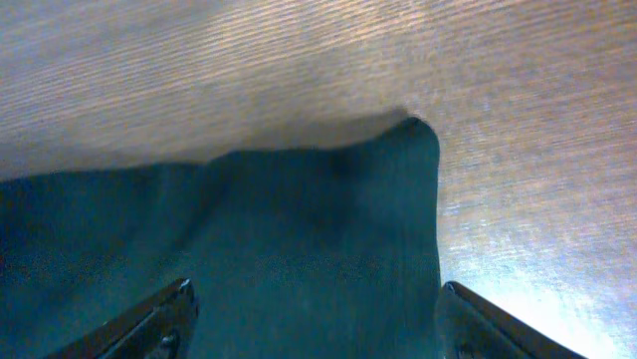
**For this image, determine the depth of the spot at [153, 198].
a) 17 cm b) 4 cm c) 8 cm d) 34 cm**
a) 17 cm

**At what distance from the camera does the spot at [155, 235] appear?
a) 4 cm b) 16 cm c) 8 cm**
b) 16 cm

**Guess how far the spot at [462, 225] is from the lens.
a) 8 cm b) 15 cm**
b) 15 cm

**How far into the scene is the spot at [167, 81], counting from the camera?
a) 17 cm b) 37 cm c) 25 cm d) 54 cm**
a) 17 cm

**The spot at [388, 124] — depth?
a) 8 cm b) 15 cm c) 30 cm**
b) 15 cm

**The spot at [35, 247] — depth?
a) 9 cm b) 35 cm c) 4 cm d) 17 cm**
d) 17 cm

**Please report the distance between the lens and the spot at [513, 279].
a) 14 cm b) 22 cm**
a) 14 cm

